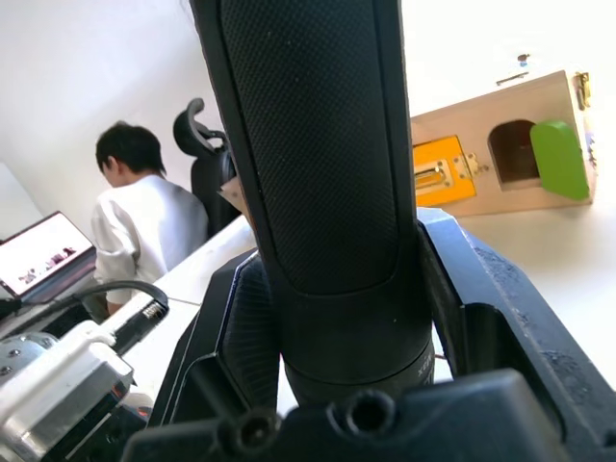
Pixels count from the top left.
**Verify: pixel (77, 380) has smaller depth from the camera than pixel (459, 160).
(a) No
(b) Yes**
(b) Yes

**From the camera, how far is pixel (488, 130)?
(a) 46.6cm
(b) 23.7cm
(c) 16.9cm
(d) 33.2cm**
(d) 33.2cm

**Is pixel (210, 346) nearer the camera than pixel (89, 326), or is it the reverse?
(a) pixel (210, 346)
(b) pixel (89, 326)**
(a) pixel (210, 346)

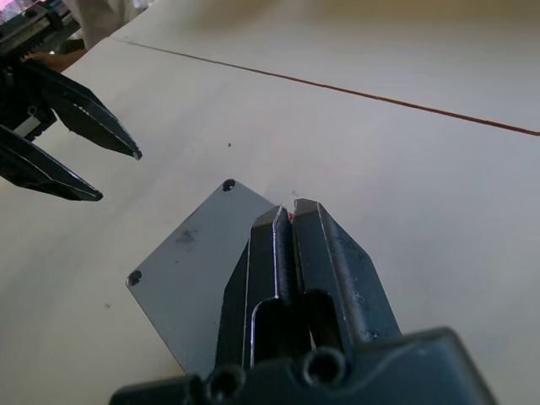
**Verify: pixel (54, 161) has smaller depth from the camera than pixel (285, 73).
(a) No
(b) Yes**
(b) Yes

**From the camera, how far is pixel (180, 181)?
(a) 46.0cm
(b) 25.0cm
(c) 84.7cm
(d) 156.2cm**
(b) 25.0cm

**Is pixel (208, 58) nearer the camera than pixel (44, 188), or is it the reverse?
(a) pixel (208, 58)
(b) pixel (44, 188)**
(b) pixel (44, 188)

